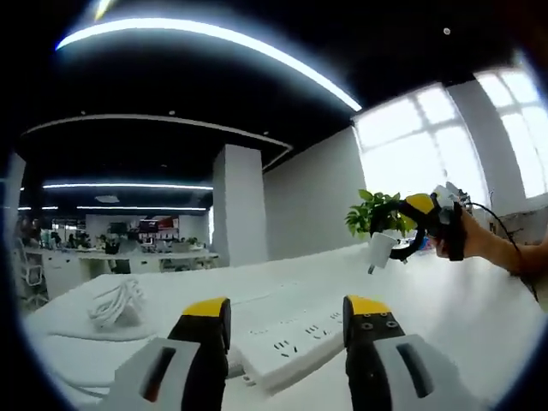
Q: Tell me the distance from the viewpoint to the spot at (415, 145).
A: The camera depth at the spot at (415, 145) is 174 cm.
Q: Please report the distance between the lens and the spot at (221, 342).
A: The image puts the spot at (221, 342) at a depth of 6 cm.
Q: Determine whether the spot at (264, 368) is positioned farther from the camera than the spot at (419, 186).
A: Nope.
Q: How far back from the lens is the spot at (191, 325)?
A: The depth of the spot at (191, 325) is 7 cm.
